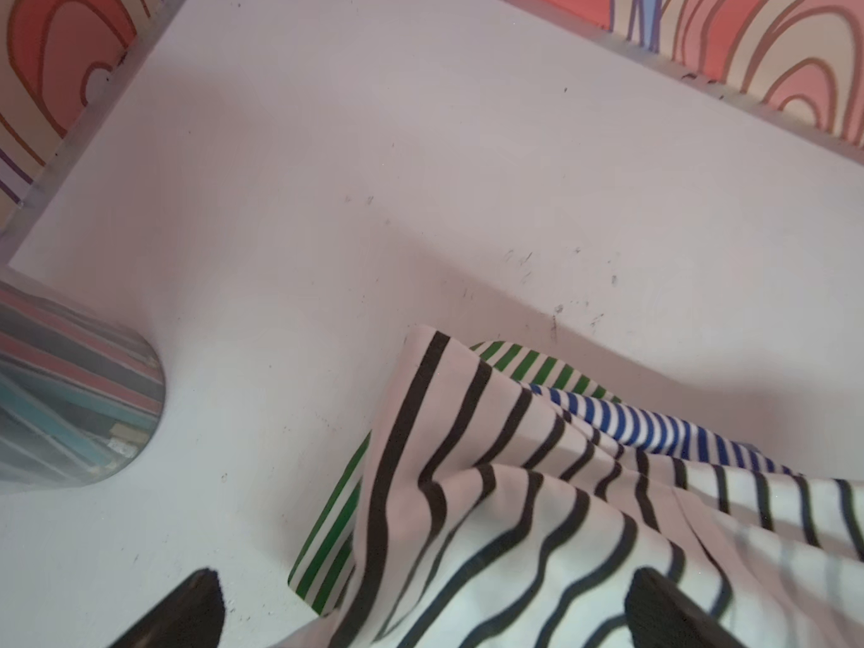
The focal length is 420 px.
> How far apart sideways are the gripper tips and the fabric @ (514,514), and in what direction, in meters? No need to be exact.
Estimate: 0.03 meters right.
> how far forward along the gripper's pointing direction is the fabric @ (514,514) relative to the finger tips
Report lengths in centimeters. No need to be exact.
4 centimeters from the fingertips.
